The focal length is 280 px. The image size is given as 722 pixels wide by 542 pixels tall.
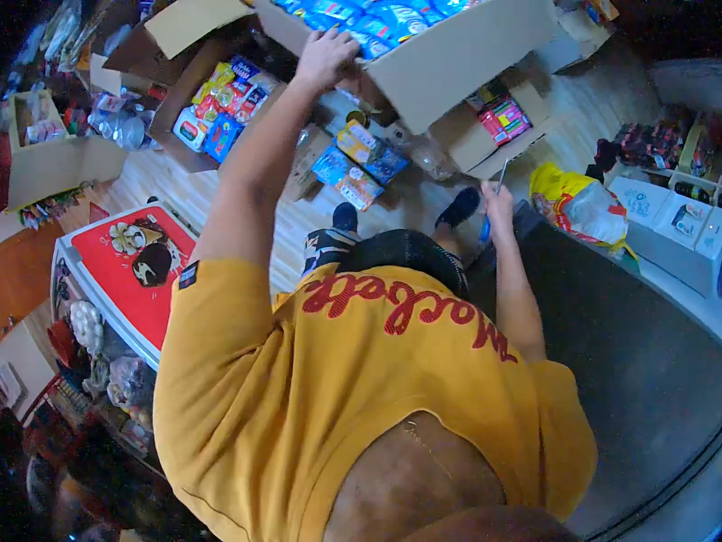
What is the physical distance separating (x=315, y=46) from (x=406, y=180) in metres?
0.903

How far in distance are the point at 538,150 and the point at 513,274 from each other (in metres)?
1.029

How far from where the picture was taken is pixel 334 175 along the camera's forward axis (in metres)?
0.848

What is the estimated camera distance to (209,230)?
22.1cm

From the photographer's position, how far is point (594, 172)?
1.011 m

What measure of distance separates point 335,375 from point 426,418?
2.80 inches

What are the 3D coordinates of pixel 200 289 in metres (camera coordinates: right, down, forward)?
(-0.116, 0.013, 0.176)

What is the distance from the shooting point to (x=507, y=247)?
414mm

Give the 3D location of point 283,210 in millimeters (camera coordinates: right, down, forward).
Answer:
(-368, -281, 1248)

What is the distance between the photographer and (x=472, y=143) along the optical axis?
0.625 metres

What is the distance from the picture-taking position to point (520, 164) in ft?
3.453

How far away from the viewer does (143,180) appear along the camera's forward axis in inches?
47.06

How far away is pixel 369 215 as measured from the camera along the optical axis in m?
1.229

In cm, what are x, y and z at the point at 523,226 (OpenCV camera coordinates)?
(66.1, -18.4, 98.6)

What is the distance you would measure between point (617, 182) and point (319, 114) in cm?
149.3

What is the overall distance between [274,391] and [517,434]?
0.177 meters

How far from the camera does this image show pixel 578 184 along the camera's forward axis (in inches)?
31.03
